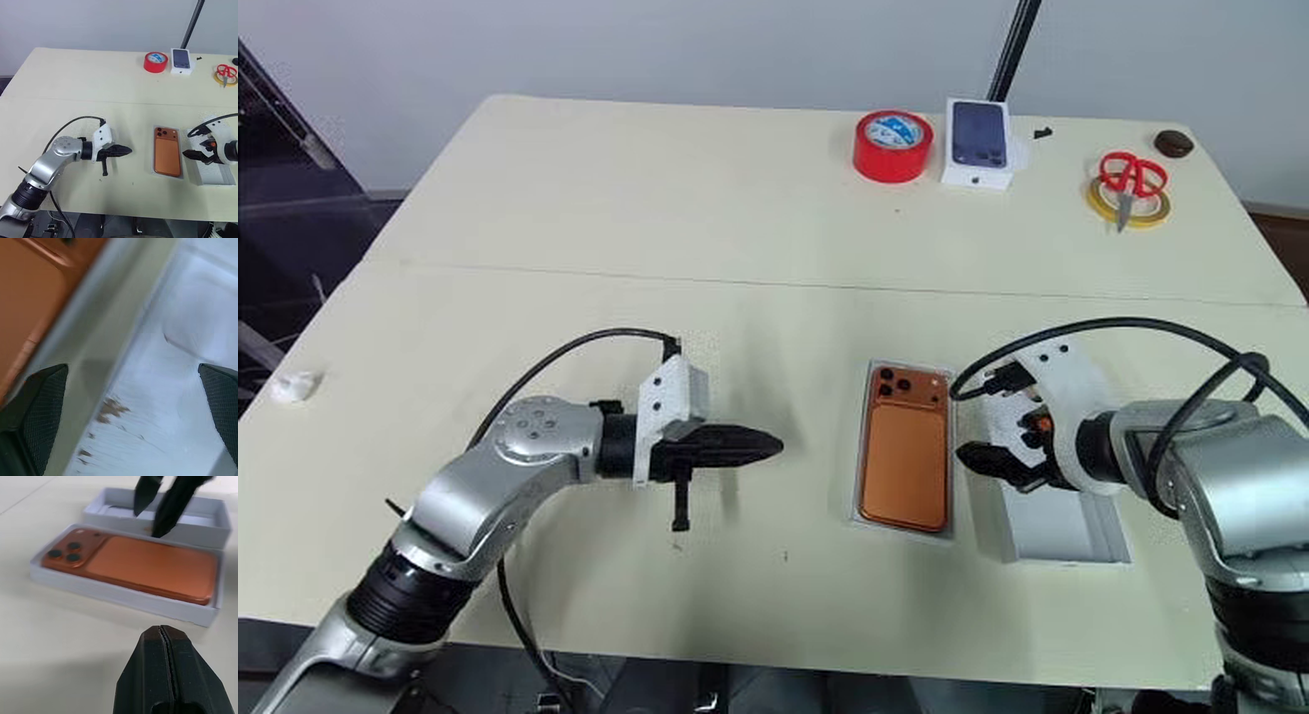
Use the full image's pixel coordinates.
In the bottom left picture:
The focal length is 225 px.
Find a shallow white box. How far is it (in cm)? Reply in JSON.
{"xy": [123, 596], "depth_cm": 18.7}
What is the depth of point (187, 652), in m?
0.070
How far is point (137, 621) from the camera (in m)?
0.184
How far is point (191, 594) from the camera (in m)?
0.174
